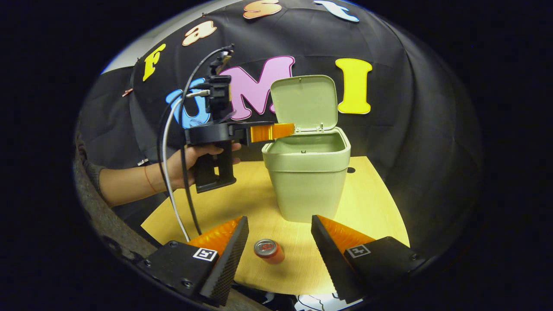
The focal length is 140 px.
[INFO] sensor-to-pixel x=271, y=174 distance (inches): 12.3
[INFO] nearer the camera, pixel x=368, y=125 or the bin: bin
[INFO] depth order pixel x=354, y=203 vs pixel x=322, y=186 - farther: pixel x=354, y=203
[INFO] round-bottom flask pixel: Not in this picture
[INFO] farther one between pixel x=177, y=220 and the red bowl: Not found
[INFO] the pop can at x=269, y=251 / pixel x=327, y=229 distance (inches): 7.4
